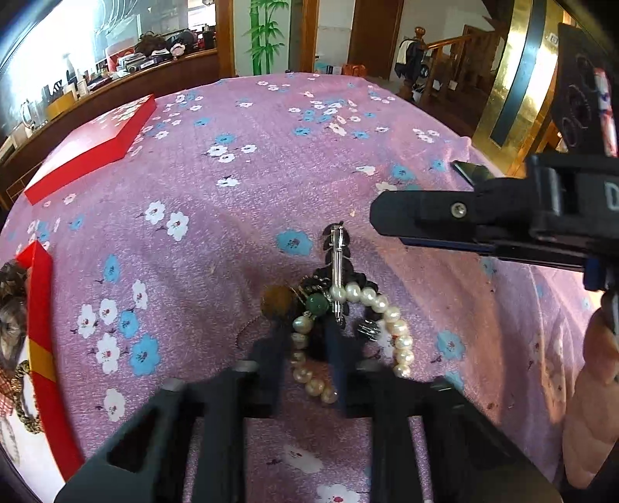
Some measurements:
Looking at the spot at (214, 146) and the spot at (396, 209), the camera sits closer to the spot at (396, 209).
From where the picture was taken, the spot at (236, 214) is about 17.7 centimeters away.
Between the spot at (236, 214) and the spot at (396, 209), the distance is 12.7 centimeters.
The spot at (486, 392) and the spot at (234, 201) sit about 23.8 centimeters from each other.
Seen from the camera, of the spot at (486, 392) and the spot at (105, 230) the further one is the spot at (105, 230).
Looking through the camera, the spot at (234, 201) is about 18.6 centimeters away.
From the spot at (214, 146) to the spot at (105, 230) it is 15.2 centimeters.
The scene depth at the spot at (263, 352) is 8.5 centimeters.
